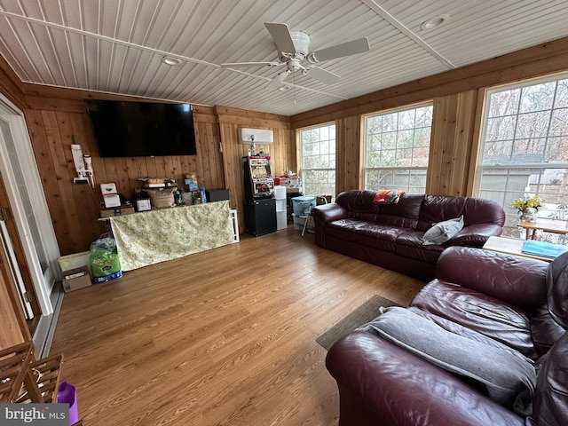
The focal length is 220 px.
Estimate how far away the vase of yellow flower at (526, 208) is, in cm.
244.3
